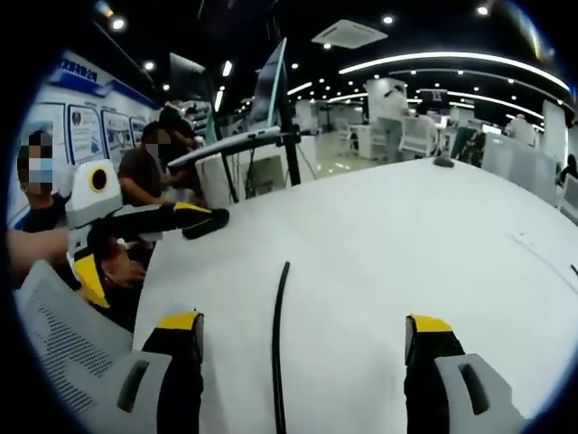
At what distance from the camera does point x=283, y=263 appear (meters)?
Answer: Approximately 0.238 meters
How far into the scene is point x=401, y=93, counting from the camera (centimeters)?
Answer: Approximately 236.5 centimeters
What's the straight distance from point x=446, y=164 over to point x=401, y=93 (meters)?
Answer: Approximately 2.970 meters
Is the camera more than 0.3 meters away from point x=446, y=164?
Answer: Yes
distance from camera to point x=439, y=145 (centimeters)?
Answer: Approximately 223.7 centimeters
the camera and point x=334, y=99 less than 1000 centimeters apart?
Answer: Yes
